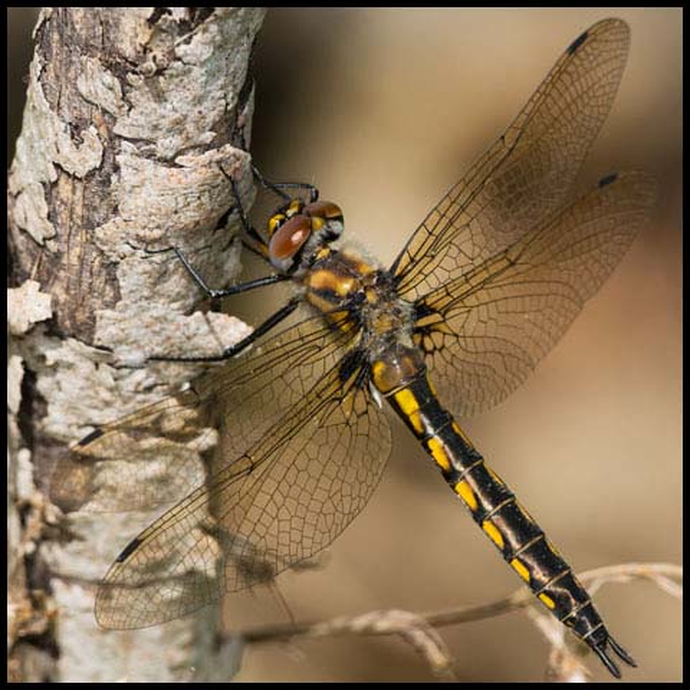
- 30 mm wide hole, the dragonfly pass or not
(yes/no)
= no
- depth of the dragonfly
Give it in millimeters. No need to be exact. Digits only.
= 99
